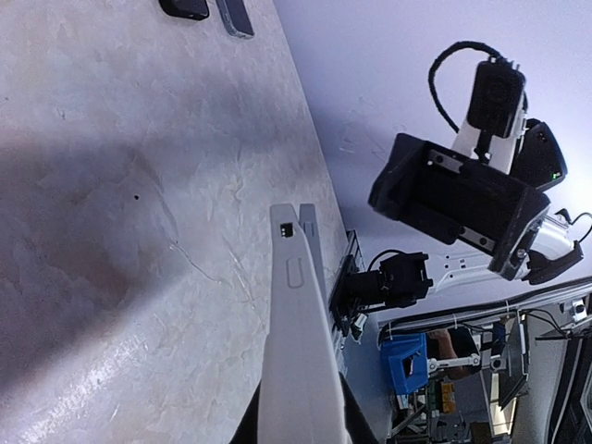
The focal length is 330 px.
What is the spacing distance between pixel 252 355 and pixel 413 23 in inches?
27.23

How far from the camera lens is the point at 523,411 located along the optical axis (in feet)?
12.984

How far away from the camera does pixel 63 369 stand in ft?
0.378

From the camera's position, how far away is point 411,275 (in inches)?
20.47

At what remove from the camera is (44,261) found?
0.399 ft

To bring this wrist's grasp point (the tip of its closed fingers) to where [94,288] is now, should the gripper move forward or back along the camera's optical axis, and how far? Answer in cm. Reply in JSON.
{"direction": "forward", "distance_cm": 5.2}

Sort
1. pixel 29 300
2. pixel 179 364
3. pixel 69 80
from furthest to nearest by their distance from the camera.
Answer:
pixel 179 364, pixel 69 80, pixel 29 300

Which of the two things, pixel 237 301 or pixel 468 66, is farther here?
pixel 468 66

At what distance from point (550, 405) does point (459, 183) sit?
17.025 feet

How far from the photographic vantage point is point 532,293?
2.276ft

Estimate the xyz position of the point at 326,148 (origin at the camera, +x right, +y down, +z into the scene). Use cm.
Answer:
(6.6, -16.8, 72.9)

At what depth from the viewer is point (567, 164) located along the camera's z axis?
1.881ft

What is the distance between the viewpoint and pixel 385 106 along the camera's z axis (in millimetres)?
664

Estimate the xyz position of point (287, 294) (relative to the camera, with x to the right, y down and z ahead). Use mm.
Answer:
(-3, 22, 100)

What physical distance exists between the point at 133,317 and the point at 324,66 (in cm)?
66.0

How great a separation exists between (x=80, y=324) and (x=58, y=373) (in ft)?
0.092

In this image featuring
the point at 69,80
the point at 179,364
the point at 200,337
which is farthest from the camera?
the point at 200,337

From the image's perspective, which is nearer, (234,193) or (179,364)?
(179,364)

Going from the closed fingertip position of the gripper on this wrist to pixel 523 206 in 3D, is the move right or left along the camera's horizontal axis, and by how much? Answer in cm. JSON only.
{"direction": "right", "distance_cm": 14.9}

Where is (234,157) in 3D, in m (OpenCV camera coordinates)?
(-0.062, -0.064, 0.316)

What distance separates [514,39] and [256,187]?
2.161ft

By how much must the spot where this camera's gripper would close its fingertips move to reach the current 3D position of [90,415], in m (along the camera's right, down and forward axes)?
(-0.104, 0.045, 0.025)

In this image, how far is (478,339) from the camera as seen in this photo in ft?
2.478

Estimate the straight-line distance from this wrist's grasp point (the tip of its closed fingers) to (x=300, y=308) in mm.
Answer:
25

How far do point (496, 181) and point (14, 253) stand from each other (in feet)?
0.944

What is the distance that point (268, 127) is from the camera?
41.5 cm

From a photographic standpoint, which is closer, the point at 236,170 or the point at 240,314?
the point at 240,314
